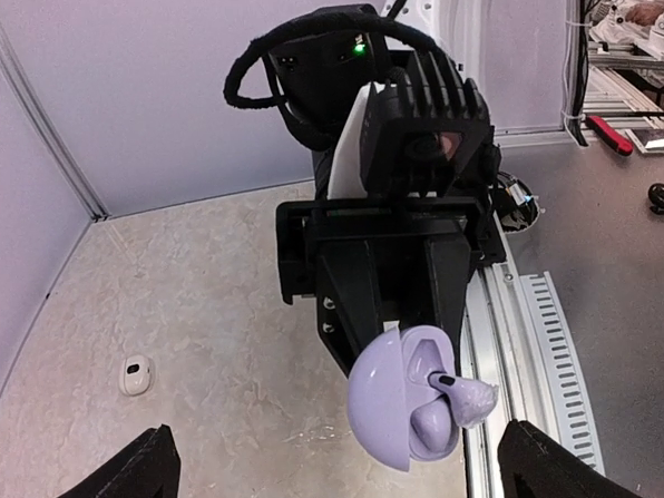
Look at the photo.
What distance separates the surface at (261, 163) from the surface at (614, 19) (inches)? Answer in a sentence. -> The segment joining the surface at (261, 163) and the surface at (614, 19) has a length of 48.0in.
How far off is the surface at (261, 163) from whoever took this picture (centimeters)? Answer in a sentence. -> Relative to the camera, the surface at (261, 163) sits at a depth of 74.5cm.
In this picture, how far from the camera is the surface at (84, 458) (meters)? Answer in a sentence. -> Measured from the camera, the surface at (84, 458) is 0.376m away.
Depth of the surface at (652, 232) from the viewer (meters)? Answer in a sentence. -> The range from the camera to the surface at (652, 232) is 0.419m.
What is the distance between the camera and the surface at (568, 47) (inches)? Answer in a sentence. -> From the viewpoint of this photo, the surface at (568, 47) is 20.2in away.
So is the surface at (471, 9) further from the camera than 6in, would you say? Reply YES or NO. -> YES
